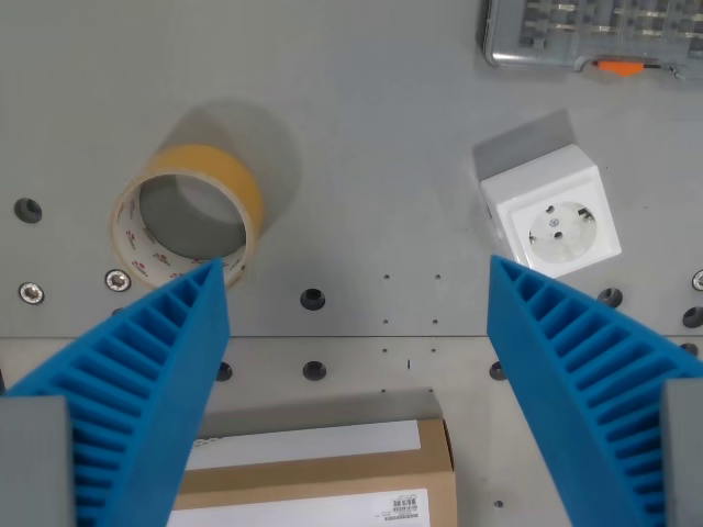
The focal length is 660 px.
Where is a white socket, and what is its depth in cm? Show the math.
Location: (547, 203)
Opposite edges: (532, 160), (573, 270)
Size in the image = sqrt((573 - 532)^2 + (270 - 160)^2) = 117 px
True size ≈ 7.5 cm
Depth = focal length * true size / size in the image = 660 * 7.5 / 117 = 42.3 cm
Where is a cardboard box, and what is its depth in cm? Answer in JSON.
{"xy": [381, 472], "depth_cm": 47.1}
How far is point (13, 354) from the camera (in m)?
0.490
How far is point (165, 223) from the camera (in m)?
0.445
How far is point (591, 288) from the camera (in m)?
0.473
